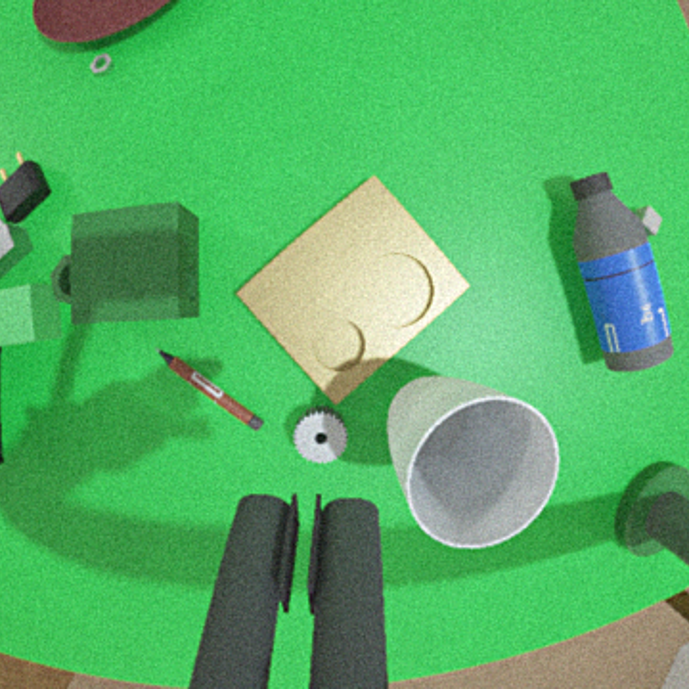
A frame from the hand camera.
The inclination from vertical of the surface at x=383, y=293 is 90 degrees.
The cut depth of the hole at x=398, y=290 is 0.6cm.
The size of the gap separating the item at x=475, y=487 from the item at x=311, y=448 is 2.5cm.
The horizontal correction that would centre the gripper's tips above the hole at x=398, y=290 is 7.8cm.
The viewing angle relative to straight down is 6 degrees.
